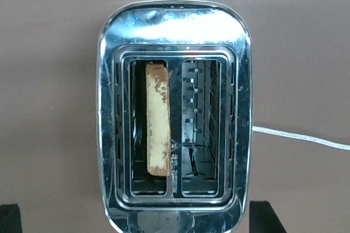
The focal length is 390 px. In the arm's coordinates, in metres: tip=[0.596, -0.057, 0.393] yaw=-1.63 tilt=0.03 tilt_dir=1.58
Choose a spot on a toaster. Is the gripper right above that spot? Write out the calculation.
Toaster: pixel (174, 117)
Where the gripper would land: (153, 109)
Offset right in the picture ≈ 0.020 m
Offset up in the picture ≈ -0.016 m
Picture right, in the arm's axes = (cos(yaw), sin(yaw)) = (cos(-1.63), sin(-1.63)) = (-0.059, -0.998)
Picture up, in the arm's axes = (-sin(yaw), cos(yaw)) = (0.998, -0.059)
Move = offset right × picture right + offset up × picture up = 0.020 × (-0.059, -0.998) + (-0.016) × (0.998, -0.059) = (-0.017, -0.019) m
New position = tip + move = (0.596, -0.057) + (-0.017, -0.019) = (0.579, -0.076) m
Distance to move = √((-0.017)² + (-0.019)²) = 0.025 m
Lined up (within 0.02 m)? 0.025 ≥ 0.02, so no
